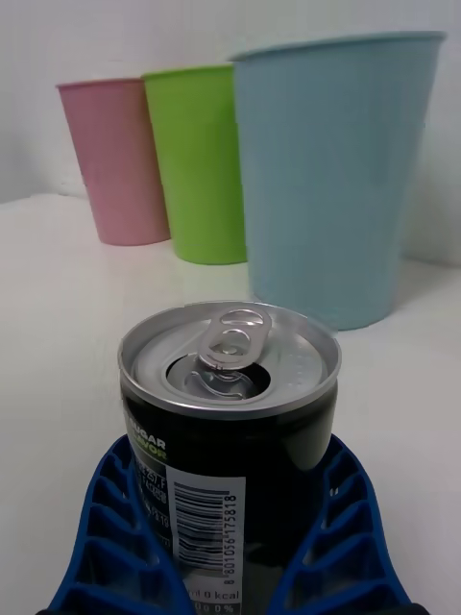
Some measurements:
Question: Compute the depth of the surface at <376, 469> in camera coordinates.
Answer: 22.1 cm or so.

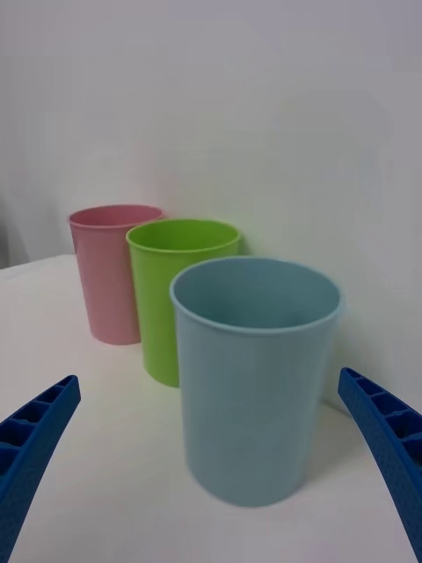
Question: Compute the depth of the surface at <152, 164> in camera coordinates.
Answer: 63.3 cm or so.

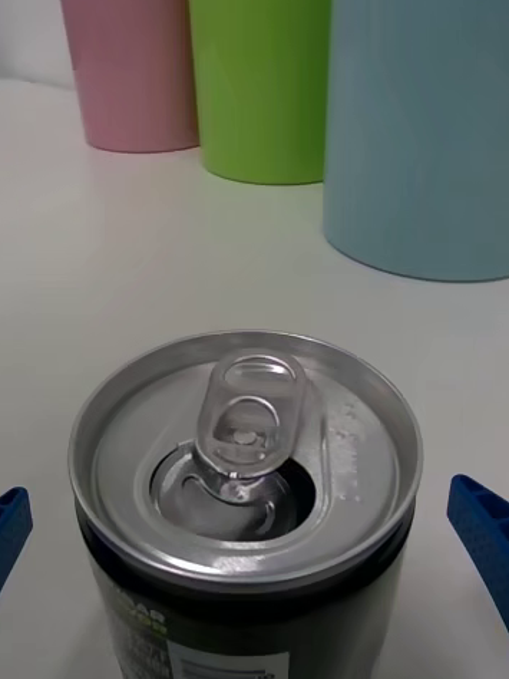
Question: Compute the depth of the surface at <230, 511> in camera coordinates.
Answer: 7.7 cm or so.

